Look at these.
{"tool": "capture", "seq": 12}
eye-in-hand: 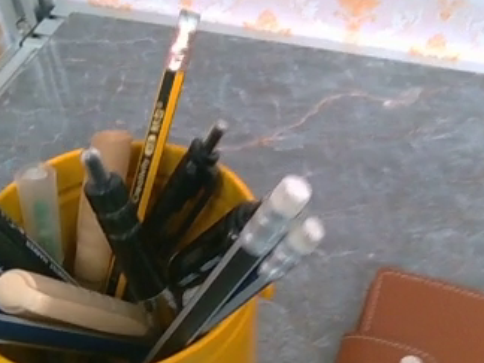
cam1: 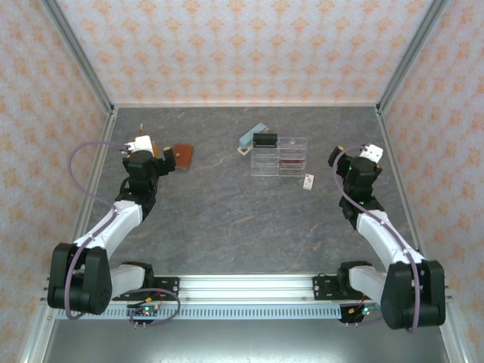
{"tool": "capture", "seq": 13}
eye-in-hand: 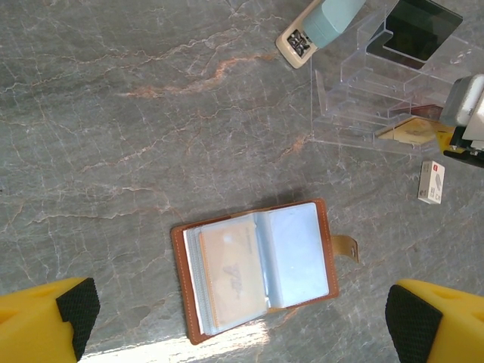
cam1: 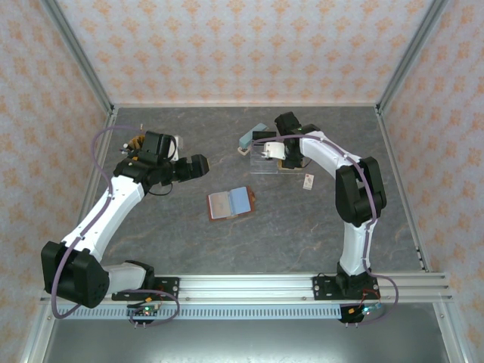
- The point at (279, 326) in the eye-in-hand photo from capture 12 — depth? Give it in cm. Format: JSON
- {"answer_cm": 29.4}
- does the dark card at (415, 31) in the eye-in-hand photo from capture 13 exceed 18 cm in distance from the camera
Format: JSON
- {"answer": true}
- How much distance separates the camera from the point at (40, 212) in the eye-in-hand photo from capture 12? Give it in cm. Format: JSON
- {"answer_cm": 20.4}
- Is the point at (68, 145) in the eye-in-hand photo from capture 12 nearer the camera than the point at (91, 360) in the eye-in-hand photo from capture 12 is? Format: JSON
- {"answer": false}
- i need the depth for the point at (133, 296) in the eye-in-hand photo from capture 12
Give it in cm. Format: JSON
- {"answer_cm": 18.8}
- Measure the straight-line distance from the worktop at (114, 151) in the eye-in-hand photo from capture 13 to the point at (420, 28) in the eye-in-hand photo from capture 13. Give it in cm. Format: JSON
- {"answer_cm": 29.2}
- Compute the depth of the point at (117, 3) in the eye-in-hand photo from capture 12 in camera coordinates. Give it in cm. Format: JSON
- {"answer_cm": 52.8}
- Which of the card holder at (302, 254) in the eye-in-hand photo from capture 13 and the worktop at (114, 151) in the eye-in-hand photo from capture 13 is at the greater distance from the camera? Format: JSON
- {"answer": "card holder"}
